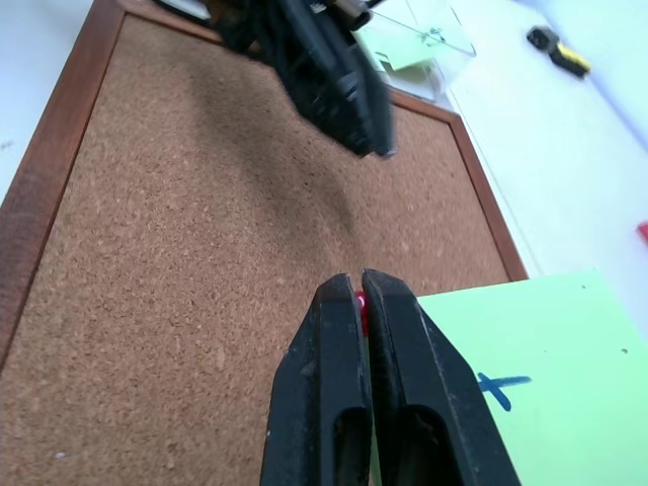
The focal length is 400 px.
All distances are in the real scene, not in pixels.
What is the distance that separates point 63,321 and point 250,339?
68 millimetres

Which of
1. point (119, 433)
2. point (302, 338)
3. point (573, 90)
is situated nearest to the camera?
point (302, 338)

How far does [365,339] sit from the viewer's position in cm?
8.2

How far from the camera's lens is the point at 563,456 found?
101 millimetres

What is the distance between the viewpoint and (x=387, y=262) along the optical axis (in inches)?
8.83

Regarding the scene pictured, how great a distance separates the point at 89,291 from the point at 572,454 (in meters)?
0.162

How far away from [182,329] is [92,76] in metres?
0.142

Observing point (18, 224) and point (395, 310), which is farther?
point (18, 224)

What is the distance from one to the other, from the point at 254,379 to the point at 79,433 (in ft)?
0.199

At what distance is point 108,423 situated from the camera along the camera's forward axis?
13.0cm

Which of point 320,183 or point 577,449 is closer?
point 577,449

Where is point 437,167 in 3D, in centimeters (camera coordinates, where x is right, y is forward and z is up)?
(9.0, 30.1, 5.8)

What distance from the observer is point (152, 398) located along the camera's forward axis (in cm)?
13.9

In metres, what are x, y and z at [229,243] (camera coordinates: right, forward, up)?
(-0.042, 0.186, 0.001)

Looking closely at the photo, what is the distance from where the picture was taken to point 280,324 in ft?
0.577

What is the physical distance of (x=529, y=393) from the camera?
0.107m

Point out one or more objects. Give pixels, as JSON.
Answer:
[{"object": "red pushpin", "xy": [361, 301]}]

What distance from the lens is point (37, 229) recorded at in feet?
0.495
